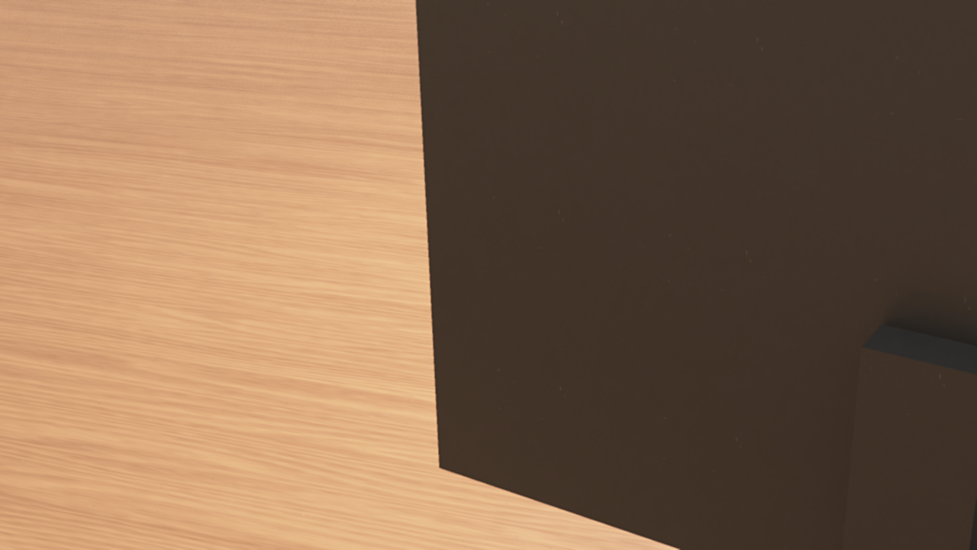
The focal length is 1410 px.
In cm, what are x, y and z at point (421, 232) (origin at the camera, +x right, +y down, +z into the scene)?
(-6.8, -4.3, 144.6)

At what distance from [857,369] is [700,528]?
0.442ft

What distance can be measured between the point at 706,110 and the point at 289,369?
63.5 centimetres

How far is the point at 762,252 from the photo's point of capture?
25.23 inches

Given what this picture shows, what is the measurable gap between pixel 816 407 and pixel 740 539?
0.093 m

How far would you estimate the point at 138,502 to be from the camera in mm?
1011

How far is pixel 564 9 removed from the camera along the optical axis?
2.137ft

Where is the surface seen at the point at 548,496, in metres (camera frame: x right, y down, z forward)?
(0.033, 0.121, 0.771)

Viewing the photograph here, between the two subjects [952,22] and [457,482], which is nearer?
[952,22]

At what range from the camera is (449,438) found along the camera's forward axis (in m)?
0.797

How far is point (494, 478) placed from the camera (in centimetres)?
78.9

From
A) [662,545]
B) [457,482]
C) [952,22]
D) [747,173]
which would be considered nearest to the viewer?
[952,22]

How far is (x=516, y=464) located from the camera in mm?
775

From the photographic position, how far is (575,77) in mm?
662

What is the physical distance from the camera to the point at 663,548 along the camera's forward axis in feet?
3.094

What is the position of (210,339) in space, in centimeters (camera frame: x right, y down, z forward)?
(-24.5, 5.7, 124.0)

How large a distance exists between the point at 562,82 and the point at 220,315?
68.8cm

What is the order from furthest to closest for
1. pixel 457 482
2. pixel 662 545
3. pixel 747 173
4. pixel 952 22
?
1. pixel 457 482
2. pixel 662 545
3. pixel 747 173
4. pixel 952 22

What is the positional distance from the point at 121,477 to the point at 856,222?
2.075ft

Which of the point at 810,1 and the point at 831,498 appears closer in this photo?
the point at 810,1

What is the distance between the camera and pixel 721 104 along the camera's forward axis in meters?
0.625

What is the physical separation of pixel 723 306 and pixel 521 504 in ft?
1.223
